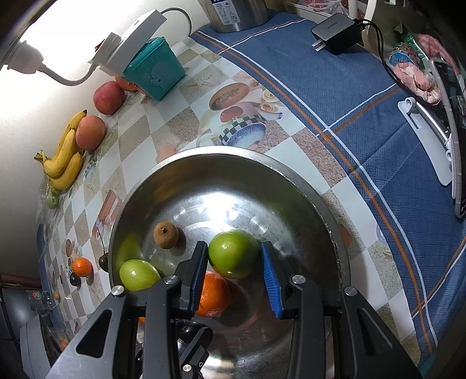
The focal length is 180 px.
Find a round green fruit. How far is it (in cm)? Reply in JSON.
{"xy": [233, 253], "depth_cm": 10.5}
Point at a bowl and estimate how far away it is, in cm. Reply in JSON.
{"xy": [233, 152], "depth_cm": 13.6}
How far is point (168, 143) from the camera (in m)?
0.20
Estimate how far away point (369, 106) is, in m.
0.13
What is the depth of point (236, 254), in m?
0.10
